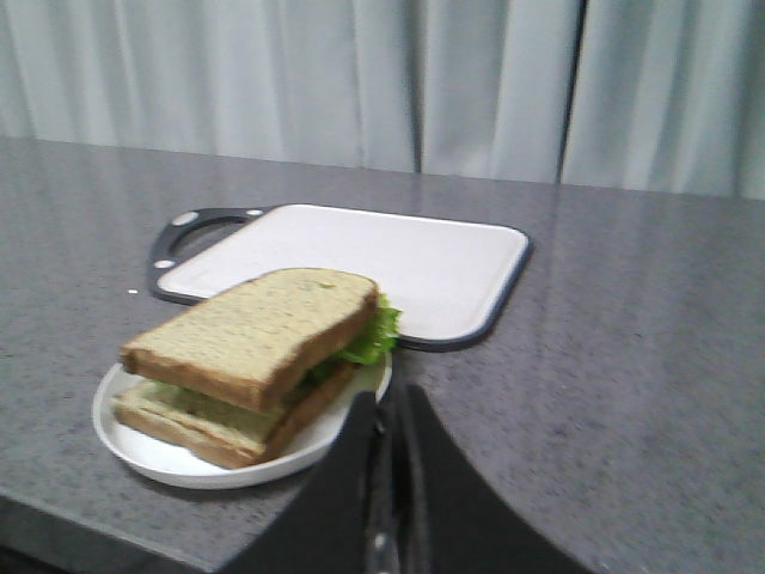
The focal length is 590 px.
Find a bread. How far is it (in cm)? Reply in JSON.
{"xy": [240, 347], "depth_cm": 33.0}
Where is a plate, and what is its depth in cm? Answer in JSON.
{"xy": [163, 460], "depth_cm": 34.0}
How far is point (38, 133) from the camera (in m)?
1.115
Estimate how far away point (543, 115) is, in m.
0.747
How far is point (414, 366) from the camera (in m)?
0.418
